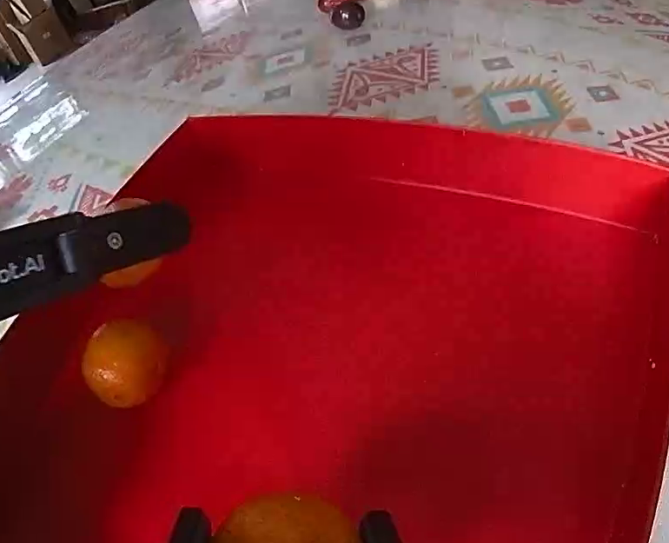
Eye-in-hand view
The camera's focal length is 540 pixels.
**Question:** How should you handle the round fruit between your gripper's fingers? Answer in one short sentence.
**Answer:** Hold it gently but securely so that it isn't squashed or dropped.

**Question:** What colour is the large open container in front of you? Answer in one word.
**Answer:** Red

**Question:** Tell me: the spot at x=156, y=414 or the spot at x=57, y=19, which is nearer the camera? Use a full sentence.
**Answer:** Of the spot at x=156, y=414 and the spot at x=57, y=19, the camera is closer to the spot at x=156, y=414.

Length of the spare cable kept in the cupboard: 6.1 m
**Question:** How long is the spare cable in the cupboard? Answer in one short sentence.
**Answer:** The spare cable is 6.1 m long.

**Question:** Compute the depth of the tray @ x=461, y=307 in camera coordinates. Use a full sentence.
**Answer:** From the viewpoint of this photo, the tray @ x=461, y=307 is 0.190 meters away.

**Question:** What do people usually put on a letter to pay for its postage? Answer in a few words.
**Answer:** A postage stamp

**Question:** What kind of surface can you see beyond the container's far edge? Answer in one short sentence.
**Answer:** It is a pale, shiny surface with a colourful geometric pattern.

